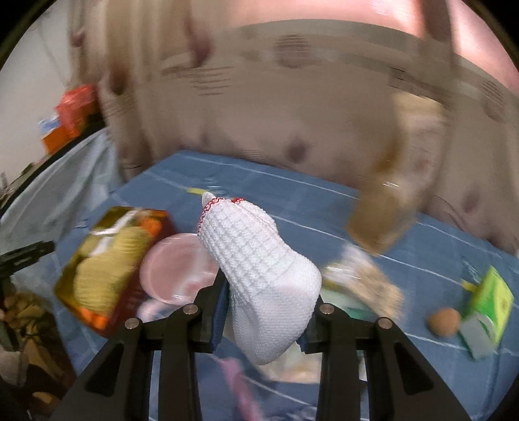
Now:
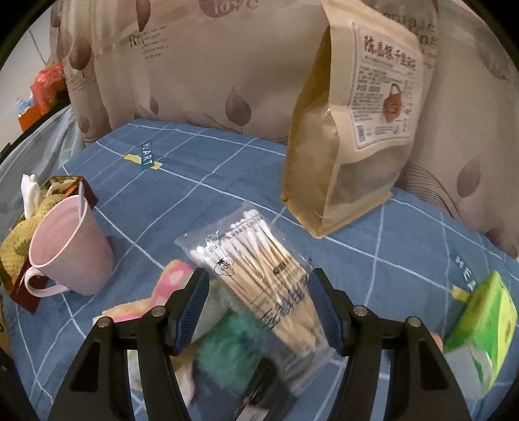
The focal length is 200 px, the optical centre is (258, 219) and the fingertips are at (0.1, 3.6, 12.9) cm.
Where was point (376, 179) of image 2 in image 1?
[411, 213]
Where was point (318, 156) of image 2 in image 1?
[383, 205]
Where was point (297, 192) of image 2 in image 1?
[362, 226]
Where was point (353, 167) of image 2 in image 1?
[401, 210]
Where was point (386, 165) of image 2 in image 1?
[417, 202]
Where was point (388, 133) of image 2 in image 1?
[420, 183]
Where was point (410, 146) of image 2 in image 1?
[432, 186]
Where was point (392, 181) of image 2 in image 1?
[419, 211]
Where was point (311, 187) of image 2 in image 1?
[372, 224]
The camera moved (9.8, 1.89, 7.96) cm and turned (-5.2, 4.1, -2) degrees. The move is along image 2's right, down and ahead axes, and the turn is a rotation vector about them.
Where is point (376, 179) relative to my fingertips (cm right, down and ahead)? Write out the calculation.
In image 1: (411, 213)
Lens distortion: too large to triangulate
Estimated depth ~ 18.7 cm
Right of the camera ~ 12.8 cm
Down from the camera ~ -4.3 cm
Offset = (right, down, depth) - fingertips = (12.8, -4.3, 18.7) - (0.1, 3.6, 12.9) = (12.7, -7.9, 5.8) cm
Between the fingers? no
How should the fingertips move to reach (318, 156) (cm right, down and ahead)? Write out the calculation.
In image 1: (383, 205)
Lens distortion: too large to triangulate
Estimated depth ~ 15.5 cm
Right of the camera ~ 5.0 cm
Down from the camera ~ -5.2 cm
Offset = (right, down, depth) - fingertips = (5.0, -5.2, 15.5) - (0.1, 3.6, 12.9) = (4.9, -8.8, 2.6) cm
Between the fingers? no
